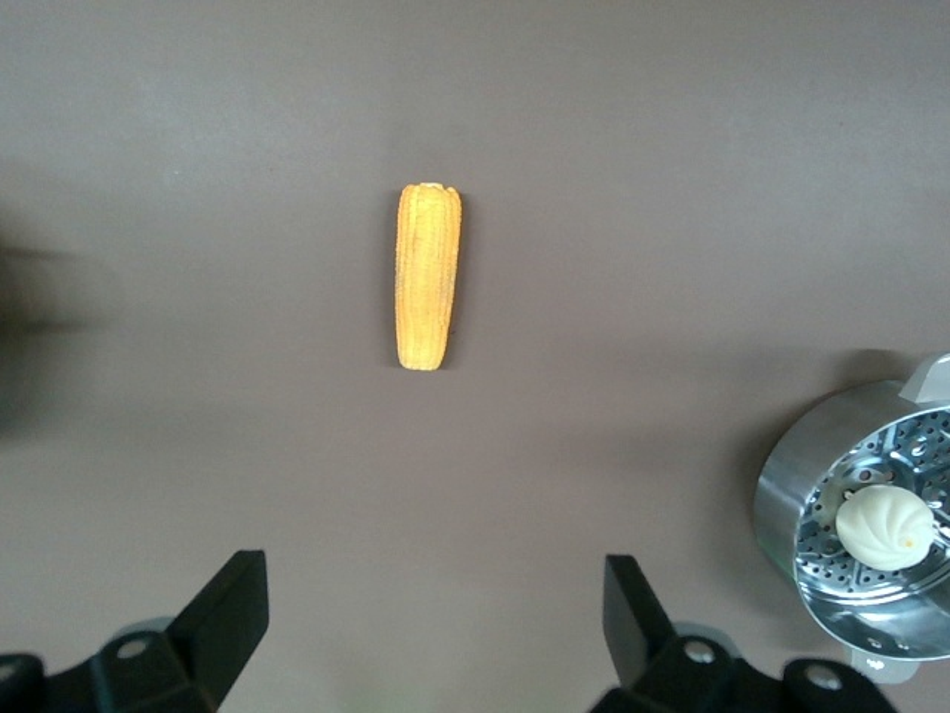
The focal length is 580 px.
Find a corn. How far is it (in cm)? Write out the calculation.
Position in the image: (431, 208)
Opposite edges: (420, 369), (431, 182)
Size in the image = sqrt((431 - 420)^2 + (369 - 182)^2) = 187 px
Real size: about 15.1 cm
Depth = focal length * real size / size in the image = 580 * 15.1 / 187 = 46.8 cm
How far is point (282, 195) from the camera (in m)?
0.49
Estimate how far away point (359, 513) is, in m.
0.56
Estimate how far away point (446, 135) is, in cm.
47.8
